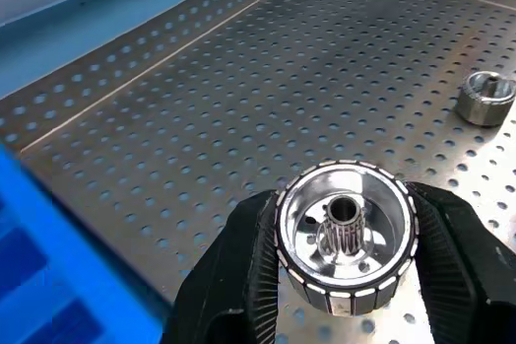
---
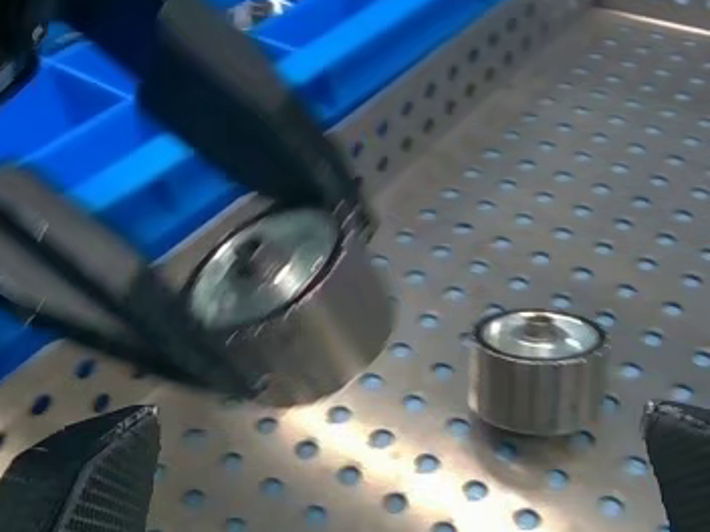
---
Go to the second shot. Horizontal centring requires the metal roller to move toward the left.
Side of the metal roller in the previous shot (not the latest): right.
